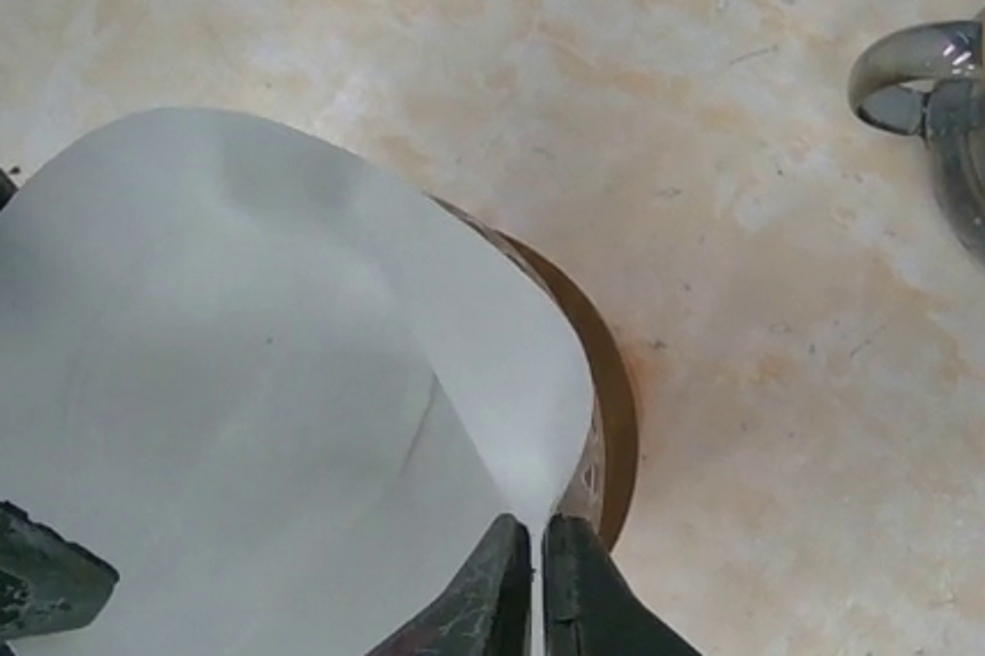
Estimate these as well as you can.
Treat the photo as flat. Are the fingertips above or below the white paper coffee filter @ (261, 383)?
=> below
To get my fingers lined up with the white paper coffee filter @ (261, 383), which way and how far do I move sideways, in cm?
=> 4.3 centimetres left
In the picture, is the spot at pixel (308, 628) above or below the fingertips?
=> below
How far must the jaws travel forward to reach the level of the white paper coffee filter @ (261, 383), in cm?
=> about 1.9 centimetres
